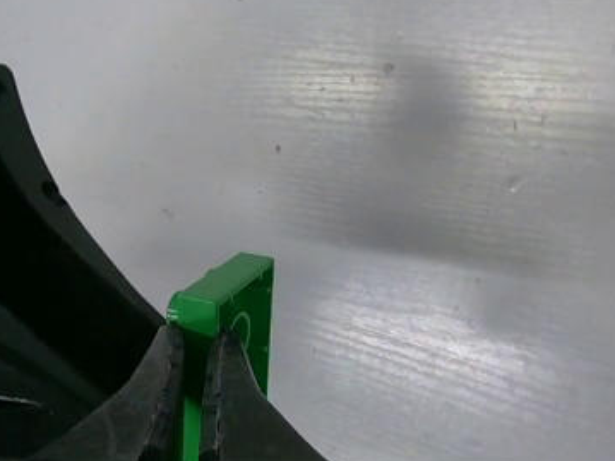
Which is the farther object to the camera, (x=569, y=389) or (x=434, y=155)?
(x=434, y=155)

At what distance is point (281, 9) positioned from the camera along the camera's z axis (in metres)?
0.31

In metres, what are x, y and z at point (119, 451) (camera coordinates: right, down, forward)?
(-0.022, 0.026, 0.077)

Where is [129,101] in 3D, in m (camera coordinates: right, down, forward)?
(-0.097, -0.070, 0.362)

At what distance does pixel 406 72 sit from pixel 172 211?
0.14 metres

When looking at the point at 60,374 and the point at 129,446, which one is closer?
the point at 129,446

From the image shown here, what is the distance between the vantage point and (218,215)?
335 millimetres

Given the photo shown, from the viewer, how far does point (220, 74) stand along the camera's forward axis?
0.33m

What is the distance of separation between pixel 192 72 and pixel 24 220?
0.598 feet

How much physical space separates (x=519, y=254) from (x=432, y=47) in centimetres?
8.8

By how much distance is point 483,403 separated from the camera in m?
0.27

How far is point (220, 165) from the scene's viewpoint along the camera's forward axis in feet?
1.09

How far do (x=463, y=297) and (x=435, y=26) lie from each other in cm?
10.7

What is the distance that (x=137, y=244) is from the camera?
36.5 centimetres

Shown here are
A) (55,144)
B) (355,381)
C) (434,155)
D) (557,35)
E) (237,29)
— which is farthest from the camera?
(55,144)

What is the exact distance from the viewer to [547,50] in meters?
0.26

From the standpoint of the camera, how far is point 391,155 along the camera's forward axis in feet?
0.94

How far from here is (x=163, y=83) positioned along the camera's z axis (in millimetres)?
349

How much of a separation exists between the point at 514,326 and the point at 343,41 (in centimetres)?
13.7

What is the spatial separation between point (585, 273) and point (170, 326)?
0.560 feet

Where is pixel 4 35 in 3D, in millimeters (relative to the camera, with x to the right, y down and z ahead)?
(-193, -125, 414)

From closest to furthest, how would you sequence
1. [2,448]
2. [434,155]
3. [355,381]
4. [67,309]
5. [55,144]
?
[2,448] < [67,309] < [434,155] < [355,381] < [55,144]

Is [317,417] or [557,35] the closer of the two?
[557,35]
